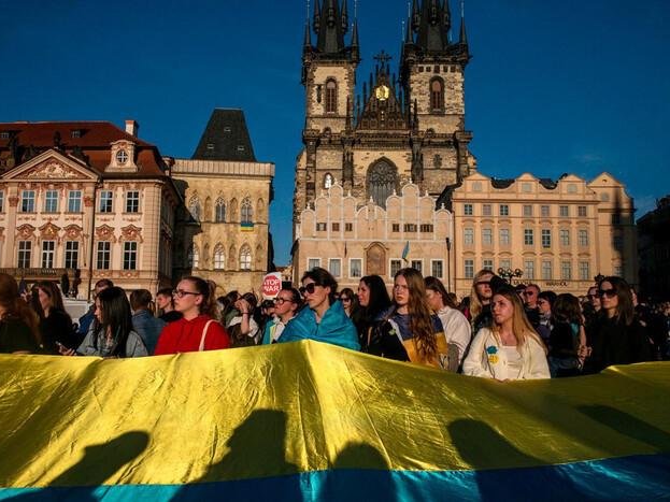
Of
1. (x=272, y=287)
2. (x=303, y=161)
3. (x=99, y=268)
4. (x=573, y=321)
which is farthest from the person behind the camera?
(x=303, y=161)

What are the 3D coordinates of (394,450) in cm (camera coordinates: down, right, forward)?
(122, 36, 383)

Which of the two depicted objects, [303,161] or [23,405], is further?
[303,161]

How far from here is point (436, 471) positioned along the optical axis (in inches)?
146

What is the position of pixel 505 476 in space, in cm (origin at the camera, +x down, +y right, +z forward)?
(135, 102, 374)

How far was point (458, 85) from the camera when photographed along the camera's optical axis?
6542 cm

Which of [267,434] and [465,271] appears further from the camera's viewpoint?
[465,271]

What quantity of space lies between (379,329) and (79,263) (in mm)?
41566

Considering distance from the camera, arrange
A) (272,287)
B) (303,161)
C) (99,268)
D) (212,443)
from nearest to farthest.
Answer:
(212,443) < (272,287) < (99,268) < (303,161)

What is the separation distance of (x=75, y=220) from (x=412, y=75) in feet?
124

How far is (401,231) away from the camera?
162ft

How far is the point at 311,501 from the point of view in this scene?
3373 mm

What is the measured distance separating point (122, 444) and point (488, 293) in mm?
4898

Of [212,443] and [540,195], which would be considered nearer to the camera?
[212,443]

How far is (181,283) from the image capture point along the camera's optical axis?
522 cm

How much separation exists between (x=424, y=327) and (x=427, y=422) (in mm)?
1296

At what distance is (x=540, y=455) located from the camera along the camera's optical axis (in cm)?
397

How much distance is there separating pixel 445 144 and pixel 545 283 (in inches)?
778

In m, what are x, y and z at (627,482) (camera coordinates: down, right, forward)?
(1.40, 1.77, 3.77)

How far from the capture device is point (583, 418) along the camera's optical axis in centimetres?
463

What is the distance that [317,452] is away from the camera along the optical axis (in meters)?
3.73

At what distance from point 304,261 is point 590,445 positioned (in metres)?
43.9

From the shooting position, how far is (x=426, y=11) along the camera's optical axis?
71.9 m
